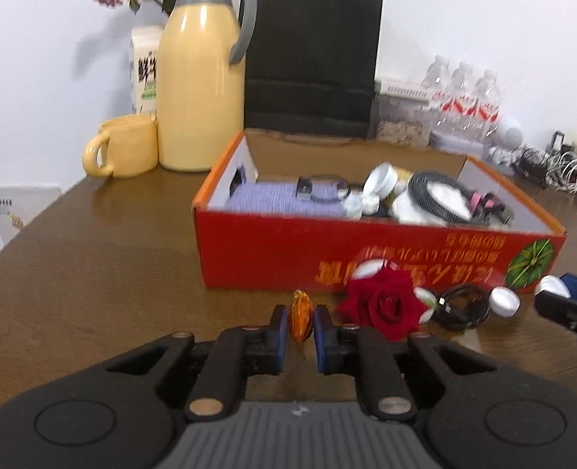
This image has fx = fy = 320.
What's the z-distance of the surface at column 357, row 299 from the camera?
approx. 21.1 cm
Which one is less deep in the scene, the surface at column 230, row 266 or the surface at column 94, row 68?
the surface at column 230, row 266
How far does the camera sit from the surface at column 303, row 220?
approx. 21.2 cm
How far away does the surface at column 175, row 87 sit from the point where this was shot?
approx. 40.7 cm
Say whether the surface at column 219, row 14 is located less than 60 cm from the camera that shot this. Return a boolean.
true
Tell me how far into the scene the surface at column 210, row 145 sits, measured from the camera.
approx. 45.4 cm
